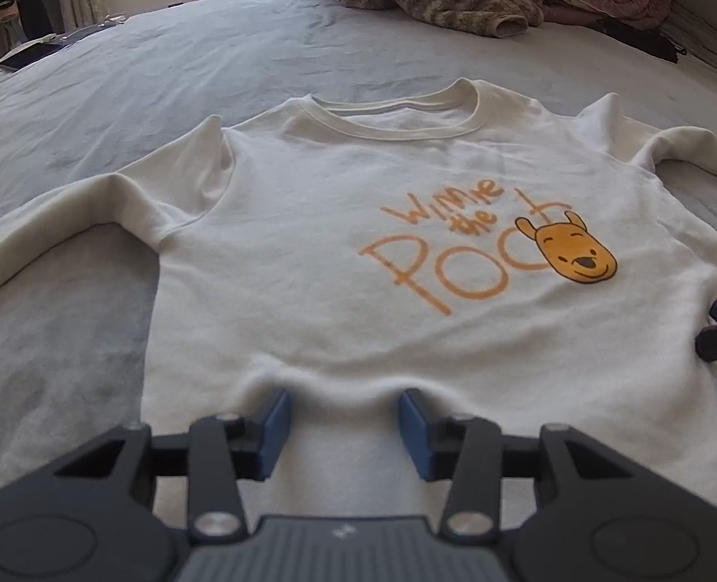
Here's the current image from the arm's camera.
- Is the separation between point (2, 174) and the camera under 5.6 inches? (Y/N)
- N
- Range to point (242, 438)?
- Somewhere near 4.0 inches.
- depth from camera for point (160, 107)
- Looks like 15.0 inches.
